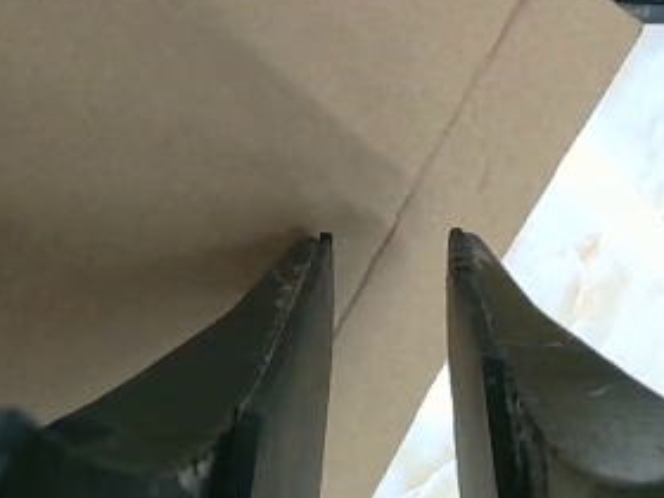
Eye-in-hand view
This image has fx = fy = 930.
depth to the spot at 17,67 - 4.7 in.
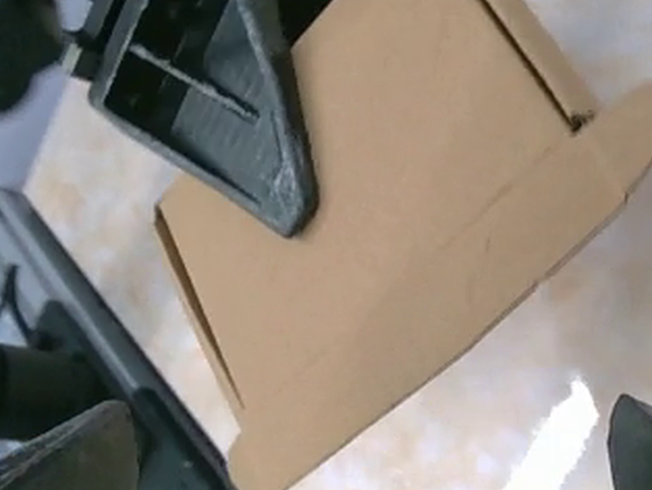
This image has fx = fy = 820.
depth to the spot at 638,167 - 6.4 in.
